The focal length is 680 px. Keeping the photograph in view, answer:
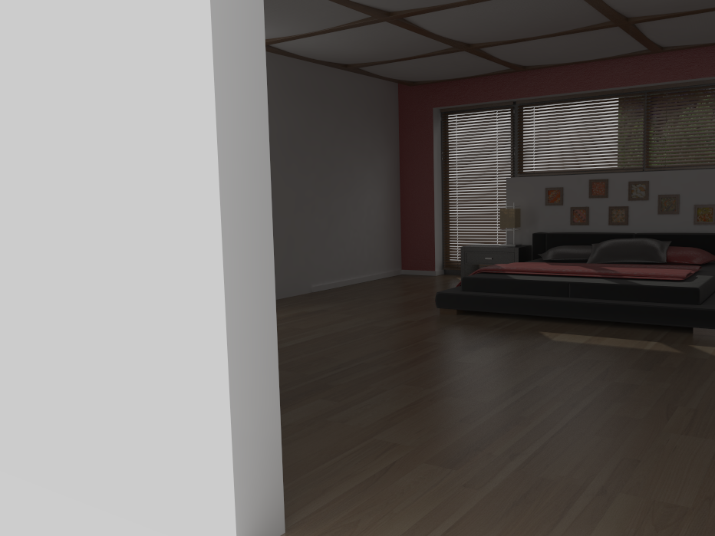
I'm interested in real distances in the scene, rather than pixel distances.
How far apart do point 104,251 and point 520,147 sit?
6.77m

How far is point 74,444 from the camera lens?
2.27 m

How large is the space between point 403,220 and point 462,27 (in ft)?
11.9

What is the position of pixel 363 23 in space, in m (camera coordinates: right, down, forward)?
(0.05, -1.92, 5.36)

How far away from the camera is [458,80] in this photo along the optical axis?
826 cm

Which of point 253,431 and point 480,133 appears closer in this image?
point 253,431

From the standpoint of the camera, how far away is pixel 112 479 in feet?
7.10

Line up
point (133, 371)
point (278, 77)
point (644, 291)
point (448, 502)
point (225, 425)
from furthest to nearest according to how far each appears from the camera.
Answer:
point (278, 77) > point (644, 291) > point (448, 502) > point (133, 371) > point (225, 425)

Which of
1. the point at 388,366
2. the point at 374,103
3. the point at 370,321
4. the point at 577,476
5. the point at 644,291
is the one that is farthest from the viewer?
the point at 374,103

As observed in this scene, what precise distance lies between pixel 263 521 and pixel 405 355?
2.43m

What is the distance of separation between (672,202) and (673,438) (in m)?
4.83

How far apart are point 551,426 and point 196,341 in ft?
5.60

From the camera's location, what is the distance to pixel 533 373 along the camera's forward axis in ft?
12.4

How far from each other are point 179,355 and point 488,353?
2749mm

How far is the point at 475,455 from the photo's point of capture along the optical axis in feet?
8.55

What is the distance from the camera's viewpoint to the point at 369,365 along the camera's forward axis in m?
4.07

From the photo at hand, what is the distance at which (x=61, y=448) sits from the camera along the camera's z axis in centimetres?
231

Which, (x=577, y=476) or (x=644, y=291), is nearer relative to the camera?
(x=577, y=476)

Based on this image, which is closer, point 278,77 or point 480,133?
point 278,77

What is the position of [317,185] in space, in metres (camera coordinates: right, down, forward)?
(-0.44, -0.90, 7.43)

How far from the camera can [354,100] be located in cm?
796

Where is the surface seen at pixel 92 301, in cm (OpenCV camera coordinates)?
(-83, 11, 213)

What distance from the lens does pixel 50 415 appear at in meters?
2.33
